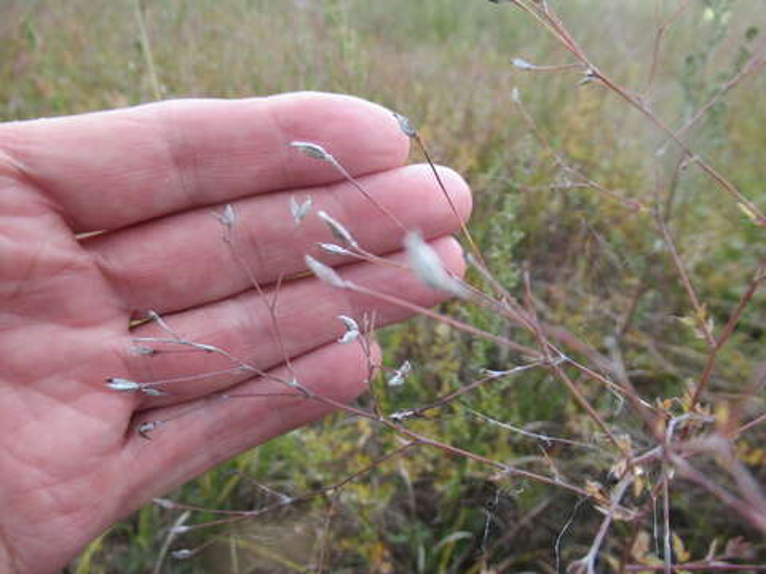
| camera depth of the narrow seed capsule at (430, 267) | 13.3 cm. |
